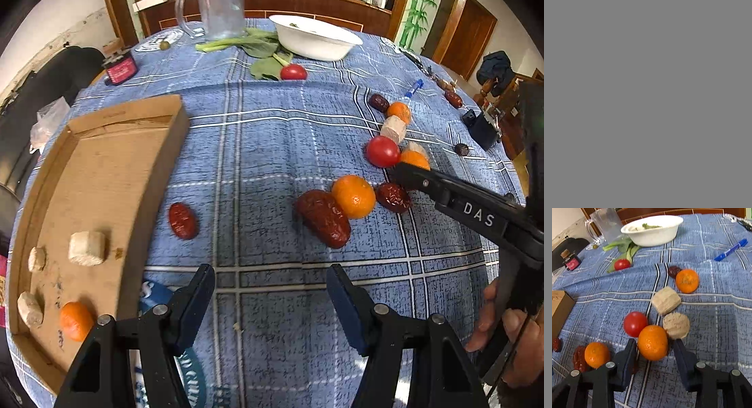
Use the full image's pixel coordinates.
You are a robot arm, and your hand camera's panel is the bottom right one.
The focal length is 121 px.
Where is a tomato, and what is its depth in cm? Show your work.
Pixel: (635, 323)
Edges: (626, 333), (643, 313)
Size in pixels = sqrt((643 - 626)^2 + (333 - 313)^2) = 26 px
Real size: about 3.0 cm
Distance = focal length * real size / size in pixels = 121 * 3.0 / 26 = 14.0 cm
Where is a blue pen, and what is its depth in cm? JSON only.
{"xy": [731, 249], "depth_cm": 17.6}
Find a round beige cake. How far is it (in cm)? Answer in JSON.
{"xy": [676, 325], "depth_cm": 11.8}
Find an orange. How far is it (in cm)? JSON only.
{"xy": [653, 345], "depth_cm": 10.4}
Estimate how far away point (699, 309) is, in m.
0.141
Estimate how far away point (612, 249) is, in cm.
32.9
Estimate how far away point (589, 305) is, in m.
0.211
